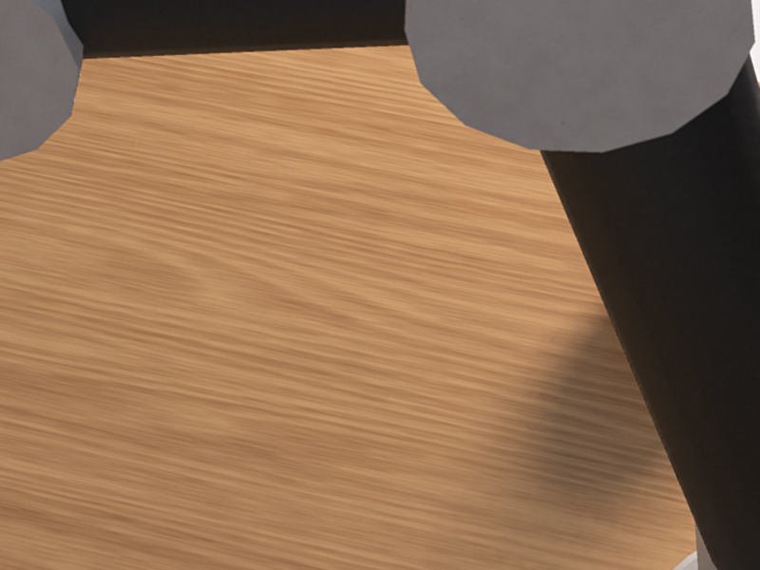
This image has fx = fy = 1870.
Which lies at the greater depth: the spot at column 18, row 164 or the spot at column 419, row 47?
The spot at column 18, row 164
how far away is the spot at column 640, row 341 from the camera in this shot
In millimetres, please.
About 579 millimeters
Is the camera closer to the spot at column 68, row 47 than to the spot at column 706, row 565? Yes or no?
Yes
